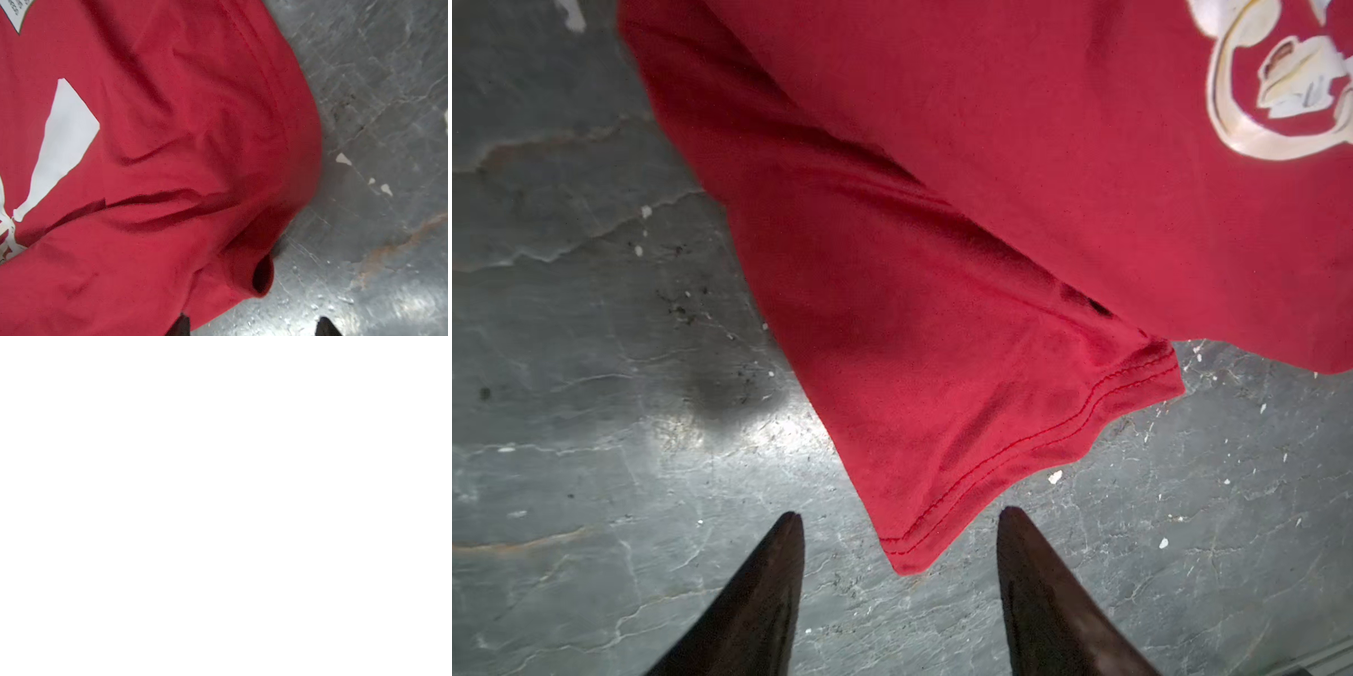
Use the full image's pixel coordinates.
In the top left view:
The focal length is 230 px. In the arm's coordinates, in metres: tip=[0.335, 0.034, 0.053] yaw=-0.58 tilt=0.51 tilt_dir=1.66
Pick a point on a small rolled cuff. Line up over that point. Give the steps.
Small rolled cuff: at (261, 277)
Spot straight below the gripper: (272, 289)
Error right in the picture: about -0.007 m
Error up in the picture: about 0.004 m
Picture right, in the arm's axes = (cos(yaw), sin(yaw)) = (cos(-0.58), sin(-0.58)) = (0.836, -0.548)
Picture up, in the arm's axes = (-sin(yaw), cos(yaw)) = (0.548, 0.836)
Move = error right * picture right + error up * picture up = -0.007 * (0.836, -0.548) + 0.004 * (0.548, 0.836) = (-0.004, 0.007) m
Goal = tip + move = (0.335, 0.034) + (-0.004, 0.007) = (0.331, 0.041) m
Length of the move = sqrt((-0.004)^2 + 0.007^2) = 0.008 m
Lined up before the move (within 0.02 m)? 0.008 < 0.02, so yes
